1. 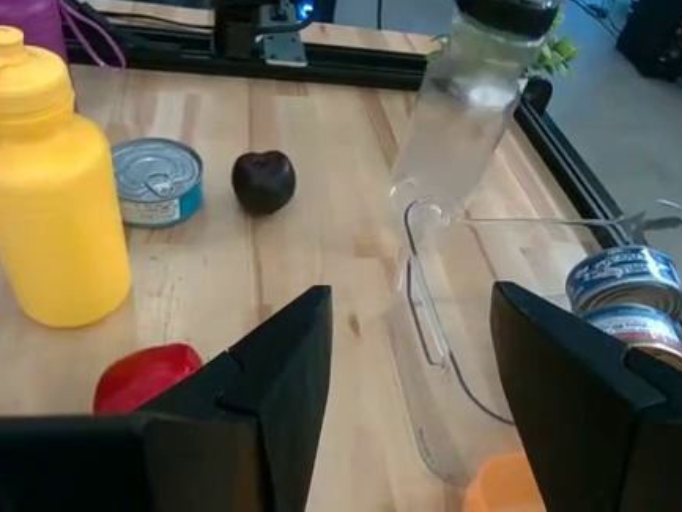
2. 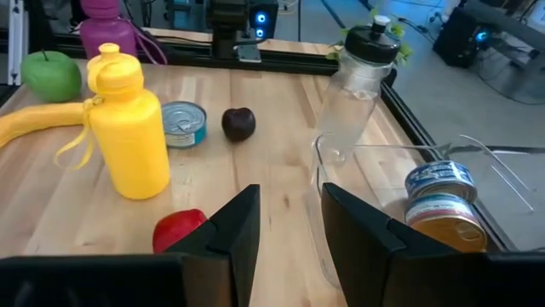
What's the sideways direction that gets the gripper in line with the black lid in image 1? right
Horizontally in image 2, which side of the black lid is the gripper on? left
